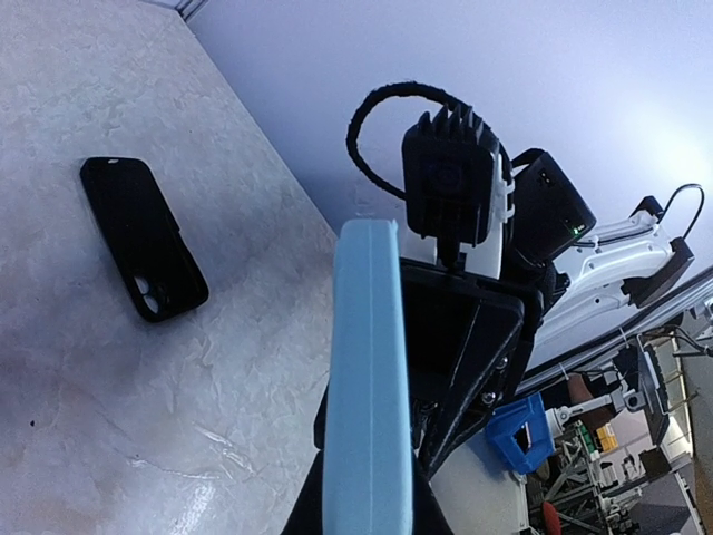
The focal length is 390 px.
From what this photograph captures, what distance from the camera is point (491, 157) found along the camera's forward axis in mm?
128

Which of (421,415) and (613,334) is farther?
(613,334)

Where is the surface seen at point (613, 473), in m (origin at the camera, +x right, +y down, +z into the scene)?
(2.405, 1.927, 2.809)

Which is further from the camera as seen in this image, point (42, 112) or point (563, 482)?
point (563, 482)

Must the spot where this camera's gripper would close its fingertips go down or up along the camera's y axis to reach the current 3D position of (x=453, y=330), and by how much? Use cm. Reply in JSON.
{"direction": "up", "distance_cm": 2.5}

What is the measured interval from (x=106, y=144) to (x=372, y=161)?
0.456m

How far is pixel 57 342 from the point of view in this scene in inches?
7.60

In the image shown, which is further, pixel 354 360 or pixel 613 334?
pixel 613 334

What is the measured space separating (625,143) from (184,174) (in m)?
0.682

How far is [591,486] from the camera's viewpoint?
9.300 ft

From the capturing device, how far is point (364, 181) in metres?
0.684

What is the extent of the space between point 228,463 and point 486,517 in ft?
1.721

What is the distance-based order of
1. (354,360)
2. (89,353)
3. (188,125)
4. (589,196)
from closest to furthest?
(354,360), (89,353), (188,125), (589,196)

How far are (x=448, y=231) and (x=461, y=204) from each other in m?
0.015

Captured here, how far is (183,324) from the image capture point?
29.4cm

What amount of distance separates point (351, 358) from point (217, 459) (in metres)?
0.247

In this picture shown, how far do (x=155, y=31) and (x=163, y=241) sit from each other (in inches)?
15.26

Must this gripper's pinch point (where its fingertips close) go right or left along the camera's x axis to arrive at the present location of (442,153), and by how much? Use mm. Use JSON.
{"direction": "right", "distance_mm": 29}

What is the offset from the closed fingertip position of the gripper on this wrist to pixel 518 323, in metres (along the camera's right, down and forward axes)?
(0.066, -0.027, 0.061)

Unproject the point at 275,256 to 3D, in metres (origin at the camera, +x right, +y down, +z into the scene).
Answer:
(-0.098, -0.013, 0.463)

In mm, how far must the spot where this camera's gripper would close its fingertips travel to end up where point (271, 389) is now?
269

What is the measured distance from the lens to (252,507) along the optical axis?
0.252 m

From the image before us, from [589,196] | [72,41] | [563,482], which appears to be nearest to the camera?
[72,41]

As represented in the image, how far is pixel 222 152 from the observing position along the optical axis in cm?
47.4

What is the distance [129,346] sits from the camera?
242 millimetres

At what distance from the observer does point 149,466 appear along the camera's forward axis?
20.7 cm

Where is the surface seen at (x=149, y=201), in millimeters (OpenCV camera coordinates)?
(-183, -59, 310)
